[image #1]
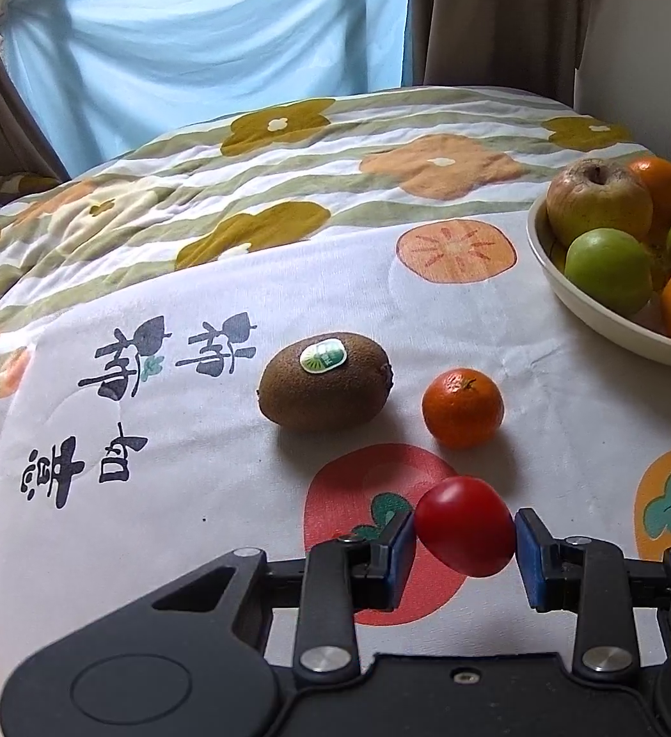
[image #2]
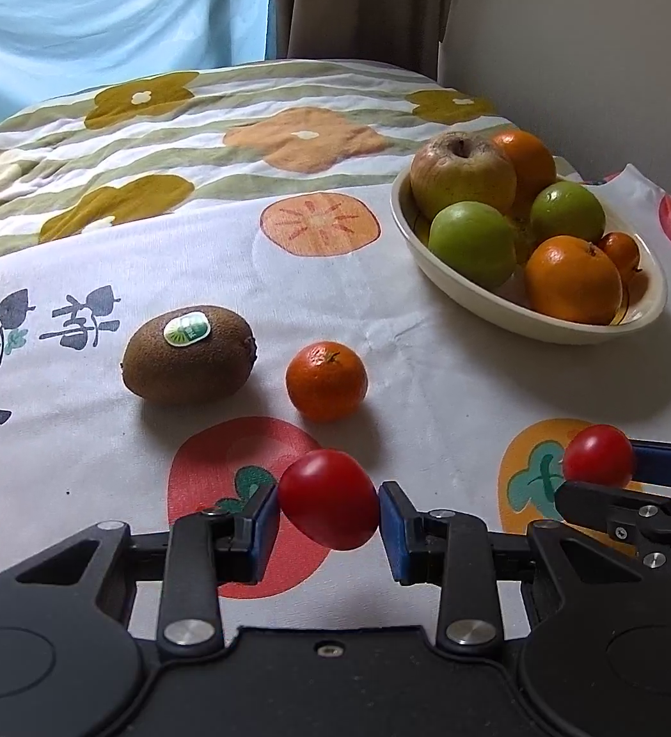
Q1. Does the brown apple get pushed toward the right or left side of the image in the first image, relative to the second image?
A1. Right.

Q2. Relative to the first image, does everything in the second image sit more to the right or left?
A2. Left.

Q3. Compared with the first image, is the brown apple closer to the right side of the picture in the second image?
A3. No.

